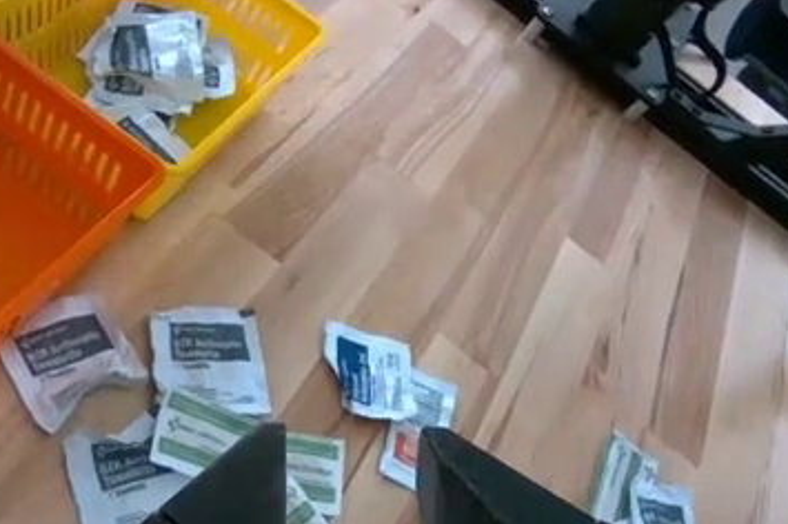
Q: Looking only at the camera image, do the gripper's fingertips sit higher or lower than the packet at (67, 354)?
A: lower
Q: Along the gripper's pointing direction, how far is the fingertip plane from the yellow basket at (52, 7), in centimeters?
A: about 27.7cm
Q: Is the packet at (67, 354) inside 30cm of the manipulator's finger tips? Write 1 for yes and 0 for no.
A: 1
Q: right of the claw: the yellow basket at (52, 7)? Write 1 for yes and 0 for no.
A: 0
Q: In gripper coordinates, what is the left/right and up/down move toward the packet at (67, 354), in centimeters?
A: left 10.4cm, down 5.0cm
